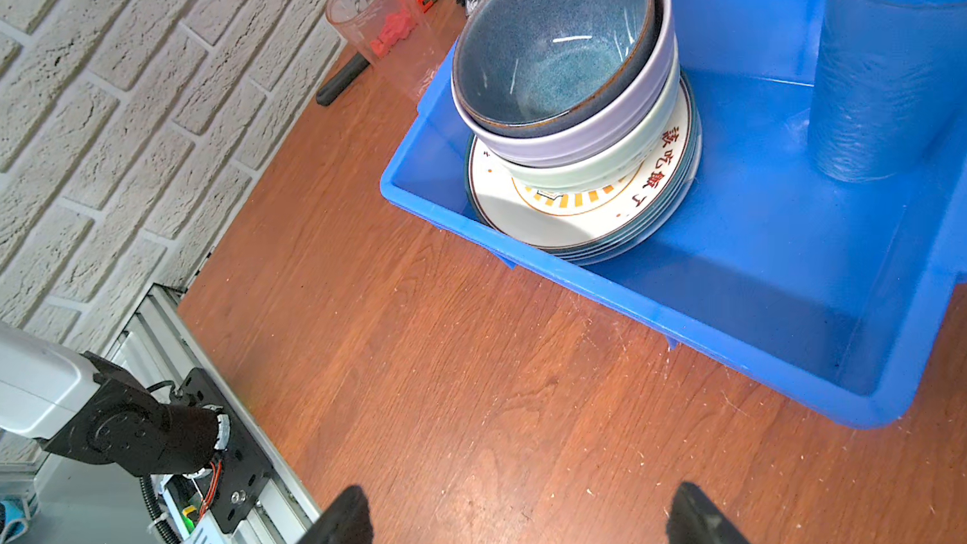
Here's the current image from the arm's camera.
Which border of the frame, right or left, lies nearest the bluish tumbler?
Right.
Scanning the photo from its right edge to its left, does the centre come before or after the bluish tumbler?
After.
